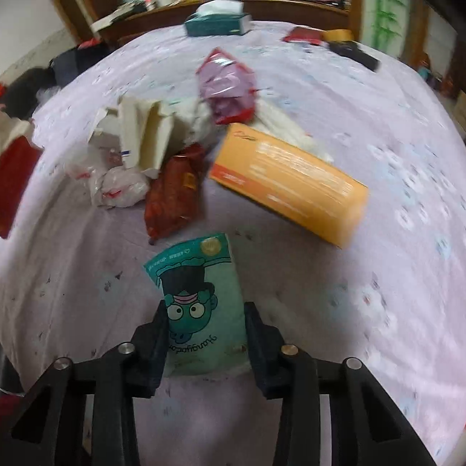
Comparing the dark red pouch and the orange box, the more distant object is the dark red pouch.
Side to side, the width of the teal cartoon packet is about 3.6 cm.
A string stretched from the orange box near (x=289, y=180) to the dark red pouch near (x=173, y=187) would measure 7.2 cm.
